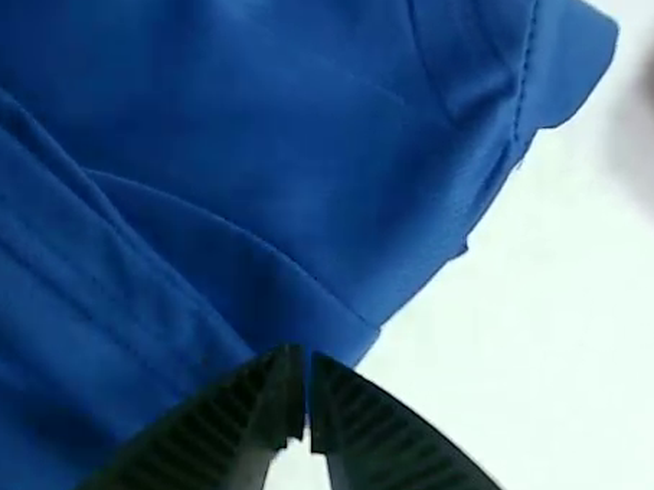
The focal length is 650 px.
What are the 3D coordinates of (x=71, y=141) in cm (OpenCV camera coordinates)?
(-5.7, -2.3, 14.8)

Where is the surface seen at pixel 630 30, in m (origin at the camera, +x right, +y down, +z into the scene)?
(0.081, -0.057, 0.175)

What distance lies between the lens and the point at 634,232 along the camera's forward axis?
0.573ft

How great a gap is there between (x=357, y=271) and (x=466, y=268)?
1.39 inches

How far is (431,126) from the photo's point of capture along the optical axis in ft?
0.50

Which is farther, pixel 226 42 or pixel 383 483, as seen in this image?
pixel 226 42

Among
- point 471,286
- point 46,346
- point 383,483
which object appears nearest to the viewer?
point 383,483

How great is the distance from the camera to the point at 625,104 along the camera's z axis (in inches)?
6.88

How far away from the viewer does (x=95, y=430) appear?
14.0 centimetres

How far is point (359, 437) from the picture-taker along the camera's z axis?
10.2 cm

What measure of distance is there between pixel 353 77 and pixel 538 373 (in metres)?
0.09

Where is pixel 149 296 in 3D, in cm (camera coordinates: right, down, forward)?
(-3.9, 1.1, 14.4)

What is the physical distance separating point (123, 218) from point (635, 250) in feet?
0.43

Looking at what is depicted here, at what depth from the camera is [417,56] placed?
15.2 centimetres

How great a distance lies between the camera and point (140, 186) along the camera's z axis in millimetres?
148

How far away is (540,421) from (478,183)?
6.7 cm

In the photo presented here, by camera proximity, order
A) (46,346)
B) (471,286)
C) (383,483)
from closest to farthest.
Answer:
(383,483) → (46,346) → (471,286)

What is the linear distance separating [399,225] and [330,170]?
0.02m

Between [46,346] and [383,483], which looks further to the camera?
[46,346]

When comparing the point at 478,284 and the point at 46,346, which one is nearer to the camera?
the point at 46,346

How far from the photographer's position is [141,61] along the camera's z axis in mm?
153

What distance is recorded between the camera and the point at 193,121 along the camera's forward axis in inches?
5.98

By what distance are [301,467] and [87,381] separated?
5.7cm
